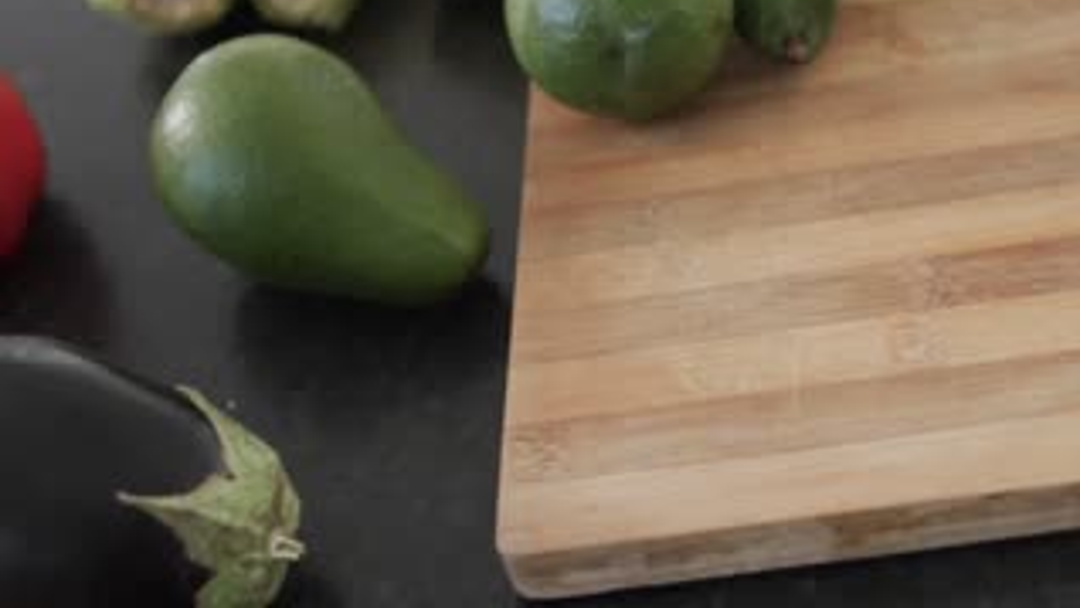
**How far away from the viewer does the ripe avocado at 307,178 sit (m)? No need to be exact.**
About 0.84 metres.

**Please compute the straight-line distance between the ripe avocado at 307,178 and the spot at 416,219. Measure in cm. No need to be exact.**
Roughly 3 centimetres in a straight line.

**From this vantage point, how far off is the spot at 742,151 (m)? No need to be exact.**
It's about 0.90 metres away.

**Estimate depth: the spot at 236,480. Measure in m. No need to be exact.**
Approximately 0.77 metres.

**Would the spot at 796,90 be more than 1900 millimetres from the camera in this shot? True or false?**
false

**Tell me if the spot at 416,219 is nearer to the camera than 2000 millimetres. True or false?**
true

